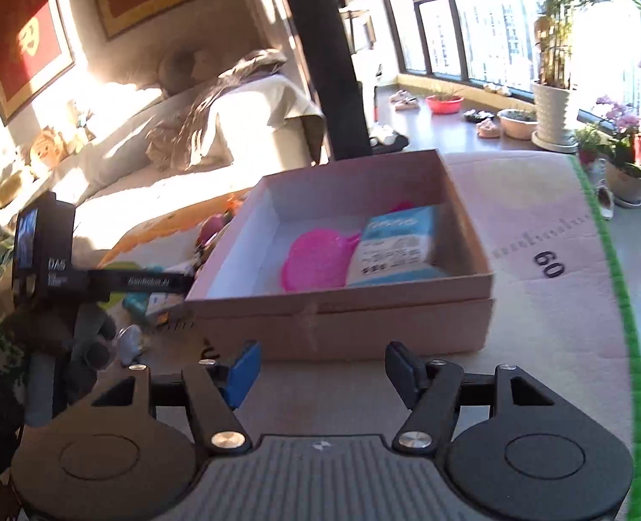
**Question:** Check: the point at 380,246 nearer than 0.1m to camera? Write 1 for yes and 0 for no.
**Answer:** 0

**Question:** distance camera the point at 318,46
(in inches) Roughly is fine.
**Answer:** It's roughly 44in from the lens.

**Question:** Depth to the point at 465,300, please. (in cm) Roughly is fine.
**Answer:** Somewhere near 16cm.

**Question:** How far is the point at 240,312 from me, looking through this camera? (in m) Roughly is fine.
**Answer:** That's 0.20m.

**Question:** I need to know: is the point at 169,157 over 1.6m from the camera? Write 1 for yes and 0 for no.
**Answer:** 0

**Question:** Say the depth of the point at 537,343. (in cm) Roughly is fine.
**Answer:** Estimated at 18cm.

